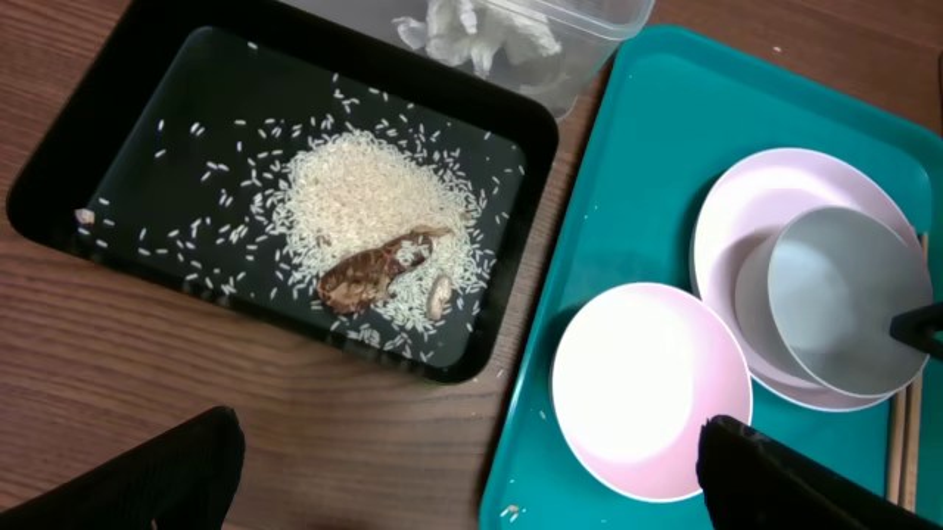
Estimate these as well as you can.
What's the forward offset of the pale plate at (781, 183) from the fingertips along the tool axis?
About 28 cm, forward only.
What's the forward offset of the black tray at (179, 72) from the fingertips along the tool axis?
About 26 cm, forward only.
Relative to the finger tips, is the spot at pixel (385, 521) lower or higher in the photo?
The spot at pixel (385, 521) is lower in the photo.
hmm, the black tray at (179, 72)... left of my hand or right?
Hmm, left.
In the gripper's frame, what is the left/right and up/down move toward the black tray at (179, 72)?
It's 19 cm to the left and 5 cm up.
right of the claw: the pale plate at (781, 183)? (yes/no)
Yes.
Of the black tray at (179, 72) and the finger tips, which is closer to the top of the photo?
The black tray at (179, 72) is nearer the top of the photo than the finger tips.
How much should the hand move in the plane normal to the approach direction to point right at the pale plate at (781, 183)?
In gripper coordinates, pointing the fingers straight at the pale plate at (781, 183) calls for a shift of 23 cm to the right and 3 cm down.
